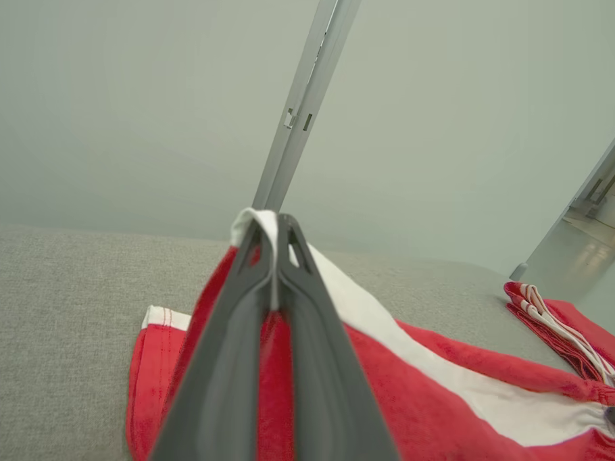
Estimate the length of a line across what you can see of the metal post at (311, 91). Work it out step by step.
Actual size ≈ 7.3 cm
Edge pixels: (291, 84), (325, 96)
Apparent size = sqrt((325 - 291)^2 + (96 - 84)^2) = 36 px
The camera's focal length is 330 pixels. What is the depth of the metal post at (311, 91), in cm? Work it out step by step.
Distance from the camera = focal length * actual size / apparent size = 330 * 7.3 / 36 = 66.9 cm
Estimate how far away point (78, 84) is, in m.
0.52
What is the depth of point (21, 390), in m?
0.18
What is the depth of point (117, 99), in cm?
54.3
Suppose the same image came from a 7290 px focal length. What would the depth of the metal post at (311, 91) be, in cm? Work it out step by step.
Distance from the camera = focal length * actual size / apparent size = 7290 * 7.3 / 36 = 1478.2 cm
